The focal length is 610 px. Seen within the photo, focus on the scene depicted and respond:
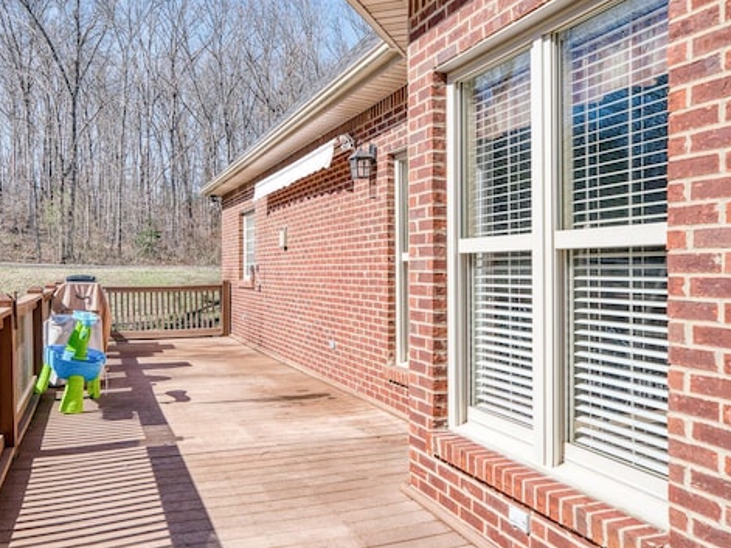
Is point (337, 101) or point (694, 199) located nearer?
point (694, 199)

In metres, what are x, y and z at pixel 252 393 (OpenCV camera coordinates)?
(-1.19, 1.25, 6.35)

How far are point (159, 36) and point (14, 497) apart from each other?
2337 centimetres

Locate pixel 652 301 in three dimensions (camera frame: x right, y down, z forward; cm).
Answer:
(100, 10, 224)

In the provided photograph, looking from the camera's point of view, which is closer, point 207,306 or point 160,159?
point 207,306

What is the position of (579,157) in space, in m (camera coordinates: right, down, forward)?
(0.85, -0.47, 2.52)

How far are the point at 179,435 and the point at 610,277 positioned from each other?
3.54 metres

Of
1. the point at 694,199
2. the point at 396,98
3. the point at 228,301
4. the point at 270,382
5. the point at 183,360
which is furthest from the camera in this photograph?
the point at 228,301

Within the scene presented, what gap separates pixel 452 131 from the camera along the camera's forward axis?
3.22 meters

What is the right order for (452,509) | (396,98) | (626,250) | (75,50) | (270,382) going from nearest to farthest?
(626,250), (452,509), (396,98), (270,382), (75,50)

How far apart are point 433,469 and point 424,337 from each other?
69 cm

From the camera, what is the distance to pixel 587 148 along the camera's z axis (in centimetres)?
249

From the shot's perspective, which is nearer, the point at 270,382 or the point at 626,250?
the point at 626,250

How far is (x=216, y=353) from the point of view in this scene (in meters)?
9.38

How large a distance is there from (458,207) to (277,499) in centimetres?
191

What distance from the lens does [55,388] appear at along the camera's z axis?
6.38m

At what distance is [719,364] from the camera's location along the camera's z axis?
183 centimetres

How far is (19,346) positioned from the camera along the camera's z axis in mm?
4795

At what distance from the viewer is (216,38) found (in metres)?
23.3

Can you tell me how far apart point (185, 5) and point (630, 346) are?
25171mm

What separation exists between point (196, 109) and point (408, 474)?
21.8 metres

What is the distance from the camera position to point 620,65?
2337 mm

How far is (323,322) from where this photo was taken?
709 centimetres
